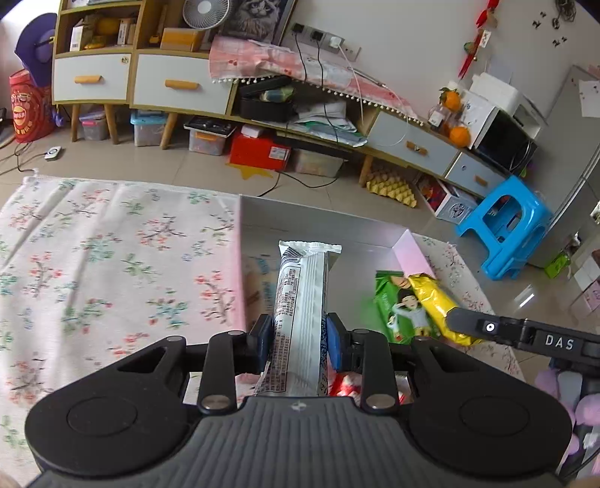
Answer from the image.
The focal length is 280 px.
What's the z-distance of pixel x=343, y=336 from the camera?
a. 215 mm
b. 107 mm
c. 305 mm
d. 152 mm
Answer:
b
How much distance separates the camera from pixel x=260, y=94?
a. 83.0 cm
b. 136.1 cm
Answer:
a
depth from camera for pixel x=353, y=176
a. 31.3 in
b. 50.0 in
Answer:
b
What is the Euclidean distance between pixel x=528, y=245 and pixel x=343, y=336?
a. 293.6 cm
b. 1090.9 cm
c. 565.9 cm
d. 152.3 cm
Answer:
d
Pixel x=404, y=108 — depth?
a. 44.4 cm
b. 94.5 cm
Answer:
b
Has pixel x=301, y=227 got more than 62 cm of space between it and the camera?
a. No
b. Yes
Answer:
a
